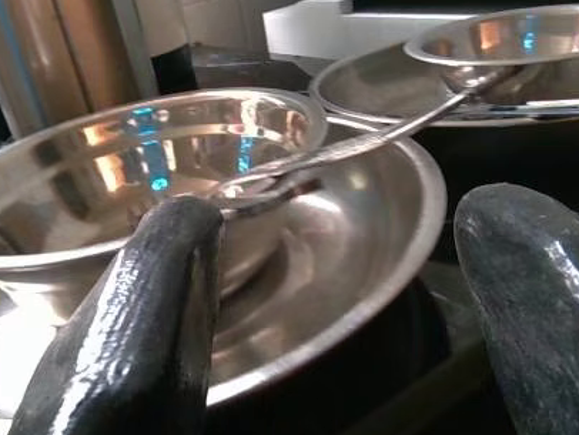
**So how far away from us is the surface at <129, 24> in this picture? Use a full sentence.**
The surface at <129, 24> appears at a camera distance of 37 centimeters.

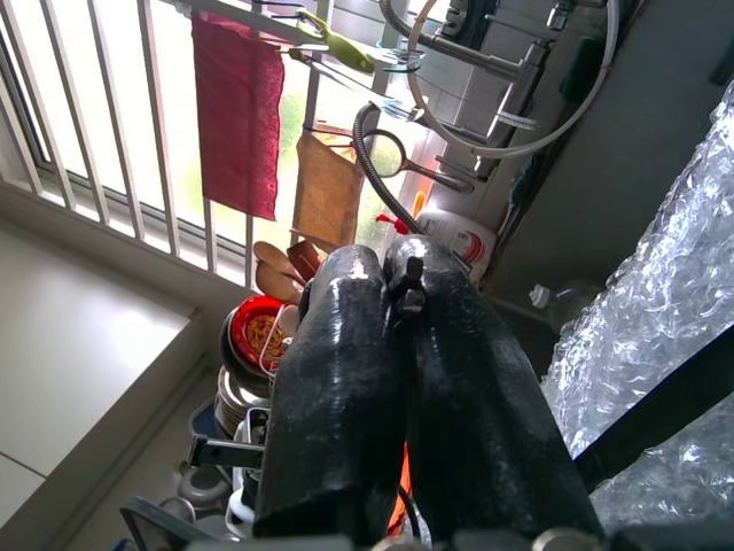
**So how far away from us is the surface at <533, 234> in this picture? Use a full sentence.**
The surface at <533, 234> appears at a camera distance of 61 centimeters.

